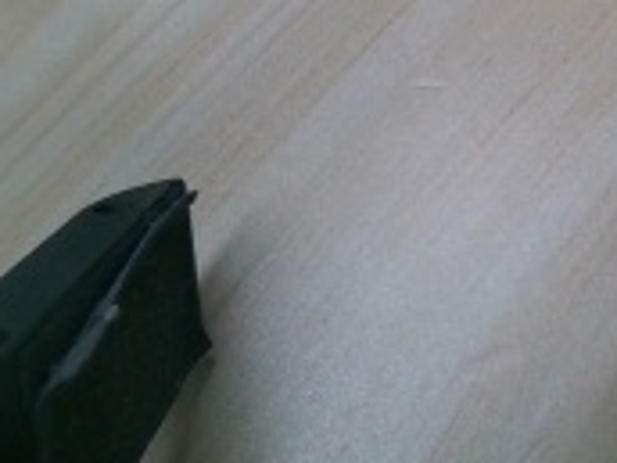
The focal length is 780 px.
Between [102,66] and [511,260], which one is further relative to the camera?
[102,66]

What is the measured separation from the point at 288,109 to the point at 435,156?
2.4 centimetres

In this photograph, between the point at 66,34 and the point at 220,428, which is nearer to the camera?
the point at 220,428

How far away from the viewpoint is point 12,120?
0.13 meters

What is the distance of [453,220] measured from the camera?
0.11 metres

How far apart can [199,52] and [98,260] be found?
0.199 ft

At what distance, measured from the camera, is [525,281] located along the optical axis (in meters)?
0.10

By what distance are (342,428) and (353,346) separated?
0.01 m

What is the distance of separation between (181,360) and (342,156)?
0.122 ft

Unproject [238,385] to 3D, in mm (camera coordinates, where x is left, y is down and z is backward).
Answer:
(8, 19, -104)

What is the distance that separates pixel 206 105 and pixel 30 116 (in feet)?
0.09

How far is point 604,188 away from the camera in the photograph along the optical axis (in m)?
0.11

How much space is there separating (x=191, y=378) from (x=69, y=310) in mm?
37

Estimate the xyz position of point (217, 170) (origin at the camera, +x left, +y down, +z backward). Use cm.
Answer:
(1.3, -0.9, -11.7)

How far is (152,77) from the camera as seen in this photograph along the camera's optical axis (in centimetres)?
12.6

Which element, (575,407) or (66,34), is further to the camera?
(66,34)

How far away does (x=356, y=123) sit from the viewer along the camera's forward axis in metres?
0.12

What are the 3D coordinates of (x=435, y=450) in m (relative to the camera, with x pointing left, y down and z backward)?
(-0.016, 0.027, -0.097)

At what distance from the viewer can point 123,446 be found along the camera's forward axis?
7.8 centimetres

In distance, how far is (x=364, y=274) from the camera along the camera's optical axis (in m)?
0.11

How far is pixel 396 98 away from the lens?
11.9 centimetres
